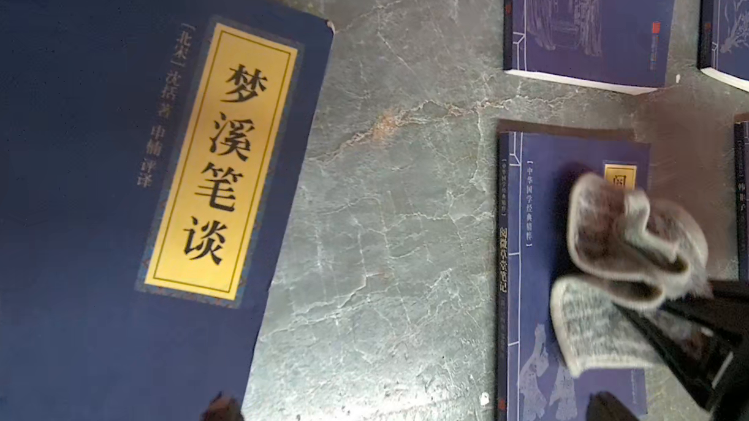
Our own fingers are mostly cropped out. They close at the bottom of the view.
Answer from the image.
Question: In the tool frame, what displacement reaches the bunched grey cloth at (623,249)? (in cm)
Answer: right by 12.6, then down by 6.0, then forward by 14.5

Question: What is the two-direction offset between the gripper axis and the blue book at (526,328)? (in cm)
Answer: right by 6.7, then down by 10.0

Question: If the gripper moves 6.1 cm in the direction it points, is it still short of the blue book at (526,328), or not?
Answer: Yes.

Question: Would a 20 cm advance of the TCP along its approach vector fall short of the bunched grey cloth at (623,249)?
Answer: No.

